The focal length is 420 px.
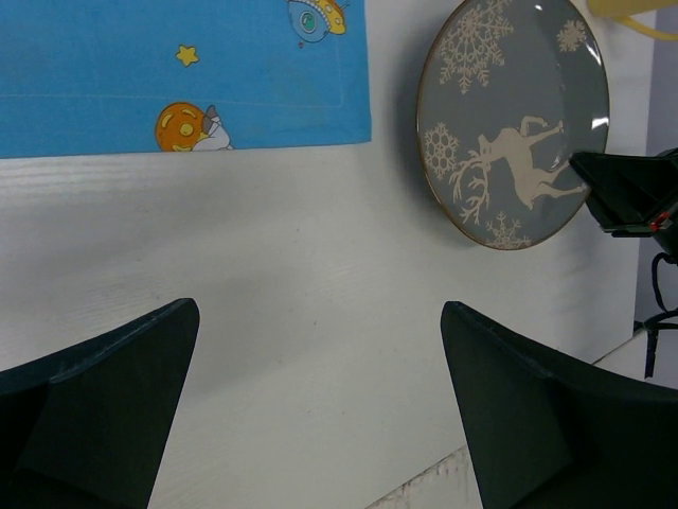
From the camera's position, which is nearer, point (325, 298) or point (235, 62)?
point (235, 62)

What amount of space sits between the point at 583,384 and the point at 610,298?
0.64m

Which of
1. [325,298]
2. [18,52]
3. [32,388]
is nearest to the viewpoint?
[32,388]

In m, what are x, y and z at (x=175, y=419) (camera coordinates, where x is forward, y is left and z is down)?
(0.271, 0.105, 0.104)

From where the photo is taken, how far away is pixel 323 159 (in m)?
0.30

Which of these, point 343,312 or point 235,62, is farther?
point 343,312

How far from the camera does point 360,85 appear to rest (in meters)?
0.31

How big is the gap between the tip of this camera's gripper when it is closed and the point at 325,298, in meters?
0.17

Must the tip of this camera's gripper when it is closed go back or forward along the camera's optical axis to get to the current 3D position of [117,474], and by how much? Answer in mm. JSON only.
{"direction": "back", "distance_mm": 54}

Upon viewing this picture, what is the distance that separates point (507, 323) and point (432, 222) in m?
0.17

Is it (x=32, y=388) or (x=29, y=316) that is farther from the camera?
(x=29, y=316)

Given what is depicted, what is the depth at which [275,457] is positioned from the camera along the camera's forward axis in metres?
0.32

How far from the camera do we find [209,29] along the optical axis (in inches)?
9.74

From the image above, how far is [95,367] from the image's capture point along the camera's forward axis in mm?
87

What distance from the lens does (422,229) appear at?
37.1 centimetres

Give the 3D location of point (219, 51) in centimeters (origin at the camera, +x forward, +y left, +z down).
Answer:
(25.3, 7.1, -12.9)

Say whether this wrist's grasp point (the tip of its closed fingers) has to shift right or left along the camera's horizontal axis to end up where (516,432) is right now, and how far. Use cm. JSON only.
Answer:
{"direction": "right", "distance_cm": 4.5}

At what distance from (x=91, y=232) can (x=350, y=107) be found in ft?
0.64

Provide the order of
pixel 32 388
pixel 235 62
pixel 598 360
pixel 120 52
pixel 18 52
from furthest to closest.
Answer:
1. pixel 598 360
2. pixel 235 62
3. pixel 120 52
4. pixel 18 52
5. pixel 32 388

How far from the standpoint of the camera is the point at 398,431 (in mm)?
391

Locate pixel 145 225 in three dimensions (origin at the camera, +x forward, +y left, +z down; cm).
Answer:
(24.4, 11.2, -2.1)

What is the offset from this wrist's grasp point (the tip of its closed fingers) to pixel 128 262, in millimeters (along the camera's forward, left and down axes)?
(92, 116, -16)

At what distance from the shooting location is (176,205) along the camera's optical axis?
252 mm

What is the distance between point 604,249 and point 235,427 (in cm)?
54.3

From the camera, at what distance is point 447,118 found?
1.018 feet

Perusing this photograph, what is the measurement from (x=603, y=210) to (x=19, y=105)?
0.46m
